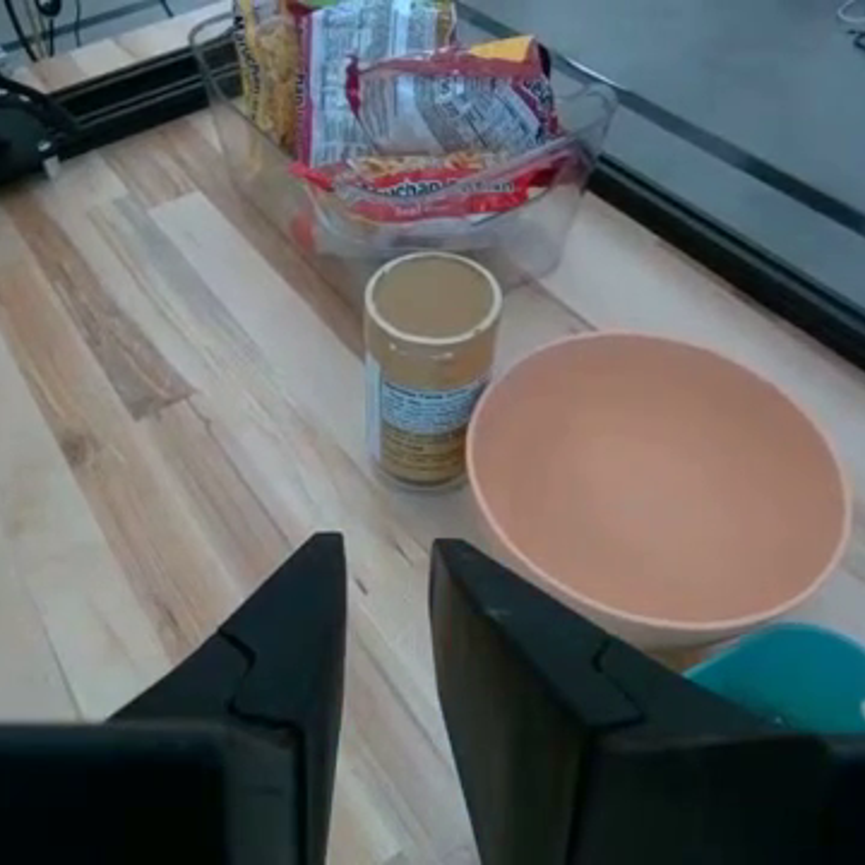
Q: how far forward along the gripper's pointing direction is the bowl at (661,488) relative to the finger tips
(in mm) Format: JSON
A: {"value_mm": 248}
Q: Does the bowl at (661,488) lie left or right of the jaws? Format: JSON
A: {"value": "right"}
